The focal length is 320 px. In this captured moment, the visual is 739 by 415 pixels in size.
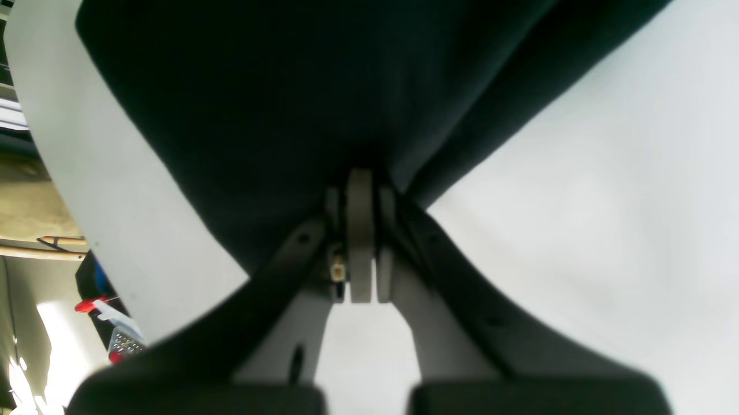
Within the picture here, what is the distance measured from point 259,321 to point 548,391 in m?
0.05

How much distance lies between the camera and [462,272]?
7.1cm

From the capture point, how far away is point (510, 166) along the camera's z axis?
0.523ft

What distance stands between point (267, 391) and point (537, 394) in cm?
3.3

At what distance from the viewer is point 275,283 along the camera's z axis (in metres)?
0.07

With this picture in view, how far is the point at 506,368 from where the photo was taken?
4.8 centimetres

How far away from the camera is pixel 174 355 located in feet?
0.16

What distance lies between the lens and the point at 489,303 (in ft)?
0.20

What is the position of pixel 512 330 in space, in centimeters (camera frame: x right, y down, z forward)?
(2.5, 2.2, 5.5)

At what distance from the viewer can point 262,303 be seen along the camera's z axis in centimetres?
6.3

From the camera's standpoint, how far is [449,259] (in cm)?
7.5

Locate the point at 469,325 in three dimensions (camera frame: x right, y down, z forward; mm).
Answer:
(18, 21, 56)

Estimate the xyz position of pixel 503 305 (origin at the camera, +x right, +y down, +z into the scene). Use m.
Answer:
(0.026, 0.019, 0.062)

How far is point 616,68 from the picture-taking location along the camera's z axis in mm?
138
